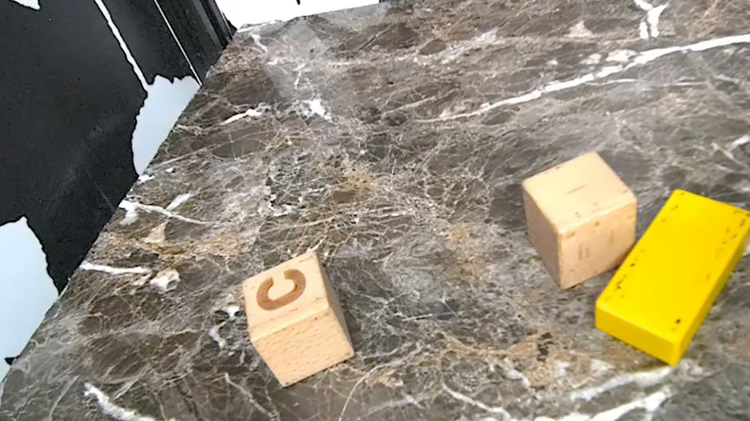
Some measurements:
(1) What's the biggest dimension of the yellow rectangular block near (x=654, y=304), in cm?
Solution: Estimated 5.8 centimeters.
